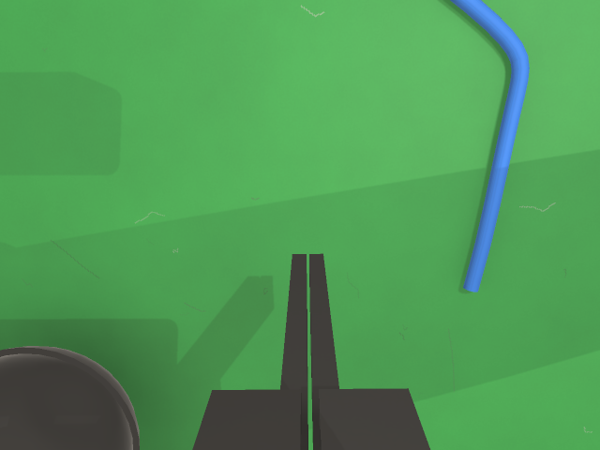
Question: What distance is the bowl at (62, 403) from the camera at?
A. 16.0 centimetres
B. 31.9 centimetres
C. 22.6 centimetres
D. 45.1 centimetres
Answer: C

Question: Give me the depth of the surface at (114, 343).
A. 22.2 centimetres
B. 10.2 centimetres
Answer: A

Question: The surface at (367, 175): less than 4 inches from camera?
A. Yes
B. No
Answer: B

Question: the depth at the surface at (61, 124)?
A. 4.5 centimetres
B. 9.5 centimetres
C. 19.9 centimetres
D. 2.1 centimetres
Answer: C

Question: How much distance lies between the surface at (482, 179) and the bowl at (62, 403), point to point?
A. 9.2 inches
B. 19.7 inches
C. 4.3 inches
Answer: A

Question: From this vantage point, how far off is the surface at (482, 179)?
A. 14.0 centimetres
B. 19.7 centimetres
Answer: B

